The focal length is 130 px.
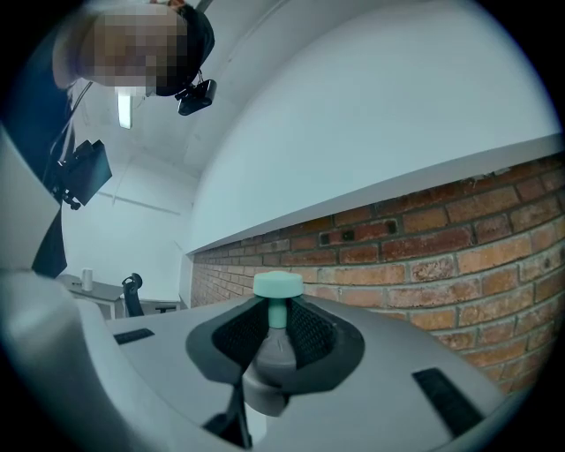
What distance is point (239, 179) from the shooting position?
2.263 ft

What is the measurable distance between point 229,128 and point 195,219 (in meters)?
1.331

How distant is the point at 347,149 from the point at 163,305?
2104 mm

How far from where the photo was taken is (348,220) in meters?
0.372

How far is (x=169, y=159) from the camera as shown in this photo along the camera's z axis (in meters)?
1.997

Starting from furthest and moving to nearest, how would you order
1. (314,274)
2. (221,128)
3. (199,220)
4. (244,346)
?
1. (221,128)
2. (199,220)
3. (314,274)
4. (244,346)

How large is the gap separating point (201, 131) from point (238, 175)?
174.9 centimetres

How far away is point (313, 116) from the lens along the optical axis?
0.362 meters

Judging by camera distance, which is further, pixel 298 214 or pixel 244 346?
pixel 298 214

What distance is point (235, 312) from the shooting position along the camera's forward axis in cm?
7.4

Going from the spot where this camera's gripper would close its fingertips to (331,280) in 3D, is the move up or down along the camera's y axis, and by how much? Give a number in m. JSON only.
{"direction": "down", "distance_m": 0.099}

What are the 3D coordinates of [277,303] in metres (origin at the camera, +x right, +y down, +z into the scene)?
(-0.001, 0.060, 0.100)

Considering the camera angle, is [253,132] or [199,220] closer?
[253,132]

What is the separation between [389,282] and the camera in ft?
0.846

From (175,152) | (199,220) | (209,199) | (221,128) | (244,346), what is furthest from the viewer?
(175,152)

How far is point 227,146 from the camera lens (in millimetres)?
1228

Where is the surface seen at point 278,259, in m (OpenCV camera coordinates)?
(-0.003, 0.128, 0.556)

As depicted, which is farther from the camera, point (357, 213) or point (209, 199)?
point (209, 199)

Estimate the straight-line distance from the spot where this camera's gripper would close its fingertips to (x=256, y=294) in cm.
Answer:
1.3

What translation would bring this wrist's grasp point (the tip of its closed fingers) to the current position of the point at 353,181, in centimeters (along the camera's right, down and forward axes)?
(15.6, -15.1, 13.2)

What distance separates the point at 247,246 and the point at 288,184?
48.9cm

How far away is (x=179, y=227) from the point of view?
6.703 feet

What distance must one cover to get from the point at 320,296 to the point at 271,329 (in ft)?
1.115

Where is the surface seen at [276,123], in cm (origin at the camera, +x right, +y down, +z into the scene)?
(-1.2, -51.4, 54.0)

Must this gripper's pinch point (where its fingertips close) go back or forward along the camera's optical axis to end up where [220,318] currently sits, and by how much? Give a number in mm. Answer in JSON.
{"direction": "back", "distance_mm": 41}

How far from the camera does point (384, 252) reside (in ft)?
0.930

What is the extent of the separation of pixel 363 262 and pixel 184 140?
2750 mm
